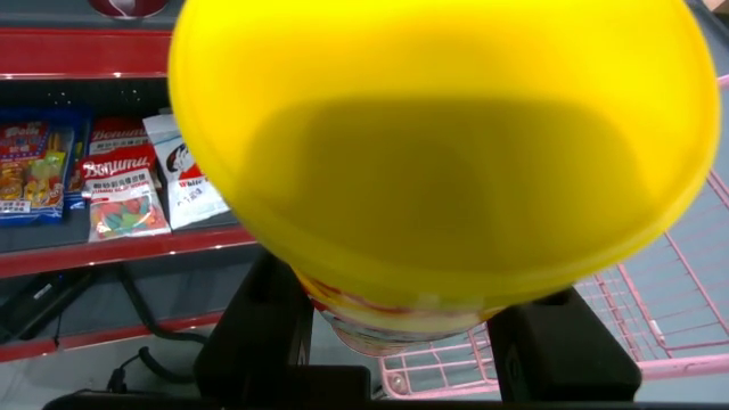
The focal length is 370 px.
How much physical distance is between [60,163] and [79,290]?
452 mm

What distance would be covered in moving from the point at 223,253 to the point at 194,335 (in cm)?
22.8

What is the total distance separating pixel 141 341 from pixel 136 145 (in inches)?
22.48

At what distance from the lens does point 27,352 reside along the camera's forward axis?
3.006ft

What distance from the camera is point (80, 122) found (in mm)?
719

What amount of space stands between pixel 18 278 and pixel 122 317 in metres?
0.256

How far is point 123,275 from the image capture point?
39.18 inches

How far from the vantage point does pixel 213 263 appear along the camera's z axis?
3.448ft

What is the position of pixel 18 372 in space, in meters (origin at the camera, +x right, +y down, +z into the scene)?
(-0.841, 0.404, 0.921)

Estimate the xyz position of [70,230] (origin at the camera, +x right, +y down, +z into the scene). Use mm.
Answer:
(-505, 39, 643)

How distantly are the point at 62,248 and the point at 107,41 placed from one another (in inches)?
18.80

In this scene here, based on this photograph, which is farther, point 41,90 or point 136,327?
point 136,327

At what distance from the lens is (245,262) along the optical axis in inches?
42.02

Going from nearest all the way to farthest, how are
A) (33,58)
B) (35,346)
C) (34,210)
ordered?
1. (33,58)
2. (34,210)
3. (35,346)

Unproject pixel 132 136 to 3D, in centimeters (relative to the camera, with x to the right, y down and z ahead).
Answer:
(-44.6, -13.9, 72.0)

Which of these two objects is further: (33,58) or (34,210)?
(34,210)

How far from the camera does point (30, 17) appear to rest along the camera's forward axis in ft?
1.020

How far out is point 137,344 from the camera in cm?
98.1

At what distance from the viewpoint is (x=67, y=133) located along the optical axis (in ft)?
2.281

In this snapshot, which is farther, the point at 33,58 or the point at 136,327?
the point at 136,327

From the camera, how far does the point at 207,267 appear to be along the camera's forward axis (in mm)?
1045

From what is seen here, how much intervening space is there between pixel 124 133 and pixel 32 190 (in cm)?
17.6

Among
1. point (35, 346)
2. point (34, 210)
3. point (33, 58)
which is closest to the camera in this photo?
point (33, 58)
